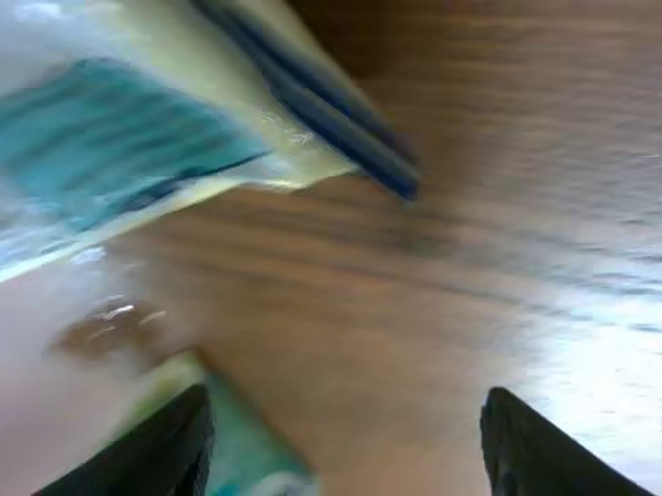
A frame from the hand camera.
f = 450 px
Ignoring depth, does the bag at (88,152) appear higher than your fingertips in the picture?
Yes.

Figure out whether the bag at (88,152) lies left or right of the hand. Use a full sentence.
In this image, the bag at (88,152) sits on the gripper's left.

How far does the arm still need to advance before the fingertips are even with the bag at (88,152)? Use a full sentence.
In the pointing direction, the distance still to close between the jaws and the bag at (88,152) is 1.9 cm.

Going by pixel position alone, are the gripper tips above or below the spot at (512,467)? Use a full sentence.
In the image, the gripper tips are above the spot at (512,467).

